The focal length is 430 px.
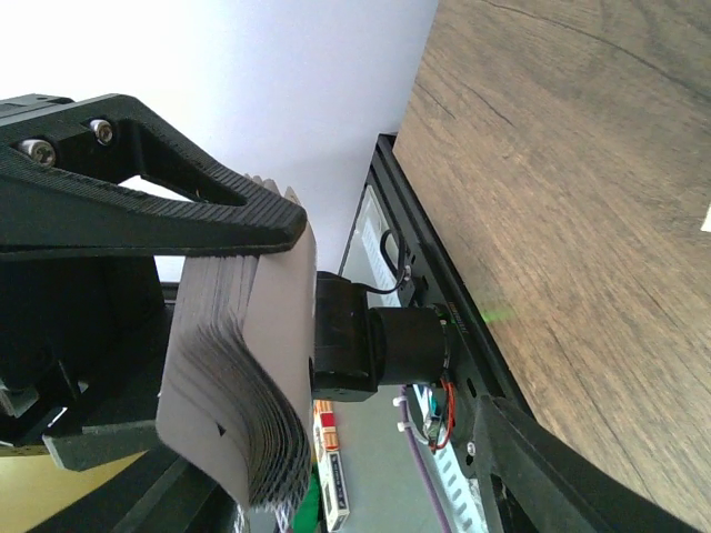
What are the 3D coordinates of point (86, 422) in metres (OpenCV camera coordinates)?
(-0.082, 0.048, 0.132)

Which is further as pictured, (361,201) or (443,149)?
(361,201)

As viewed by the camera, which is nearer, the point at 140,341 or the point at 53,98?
the point at 53,98

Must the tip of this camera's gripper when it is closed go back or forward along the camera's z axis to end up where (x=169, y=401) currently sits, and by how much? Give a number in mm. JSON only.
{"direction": "back", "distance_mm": 20}

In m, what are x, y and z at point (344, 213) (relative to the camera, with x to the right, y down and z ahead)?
(-0.012, -0.077, 0.637)

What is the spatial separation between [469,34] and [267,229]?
334 mm

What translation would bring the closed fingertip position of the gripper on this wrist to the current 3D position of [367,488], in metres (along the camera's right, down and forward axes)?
(0.016, 0.243, 0.443)

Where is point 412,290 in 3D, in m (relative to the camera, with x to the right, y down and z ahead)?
(0.056, 0.022, 0.408)

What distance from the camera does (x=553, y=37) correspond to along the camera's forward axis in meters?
0.261

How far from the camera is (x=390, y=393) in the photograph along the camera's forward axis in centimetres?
48.1

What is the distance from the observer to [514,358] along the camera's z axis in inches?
11.21

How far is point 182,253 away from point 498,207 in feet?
0.842

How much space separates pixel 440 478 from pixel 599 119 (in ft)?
0.968

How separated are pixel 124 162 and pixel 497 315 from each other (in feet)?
0.833

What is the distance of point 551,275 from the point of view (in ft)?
0.838

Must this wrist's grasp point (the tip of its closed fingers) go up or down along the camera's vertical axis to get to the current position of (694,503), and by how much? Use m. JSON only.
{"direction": "down", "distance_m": 0.061}

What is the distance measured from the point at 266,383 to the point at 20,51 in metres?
0.509

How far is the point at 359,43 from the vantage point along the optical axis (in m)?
0.477

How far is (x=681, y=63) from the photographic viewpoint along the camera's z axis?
0.612ft

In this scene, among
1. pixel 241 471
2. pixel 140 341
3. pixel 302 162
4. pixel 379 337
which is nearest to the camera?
pixel 241 471

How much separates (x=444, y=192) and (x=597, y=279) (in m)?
0.182

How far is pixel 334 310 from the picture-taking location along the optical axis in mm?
302

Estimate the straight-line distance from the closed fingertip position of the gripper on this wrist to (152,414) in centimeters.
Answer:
7.6

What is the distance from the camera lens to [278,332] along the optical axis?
90mm

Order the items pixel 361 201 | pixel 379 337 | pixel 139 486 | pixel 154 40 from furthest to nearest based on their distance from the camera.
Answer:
pixel 361 201 → pixel 154 40 → pixel 379 337 → pixel 139 486

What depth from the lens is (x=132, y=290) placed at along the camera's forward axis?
0.163 meters
